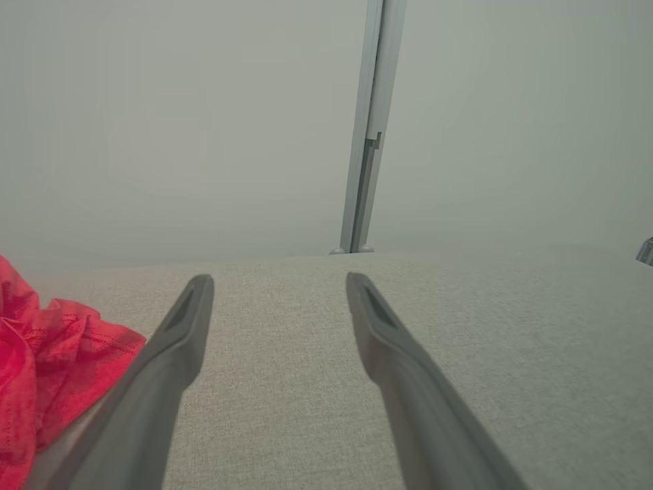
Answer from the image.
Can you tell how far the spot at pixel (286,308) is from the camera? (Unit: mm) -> around 332 millimeters
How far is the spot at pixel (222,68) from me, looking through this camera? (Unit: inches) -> around 22.6 inches
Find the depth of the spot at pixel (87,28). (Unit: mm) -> around 477 millimeters
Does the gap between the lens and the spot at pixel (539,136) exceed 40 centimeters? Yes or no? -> yes
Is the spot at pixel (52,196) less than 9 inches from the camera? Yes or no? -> no
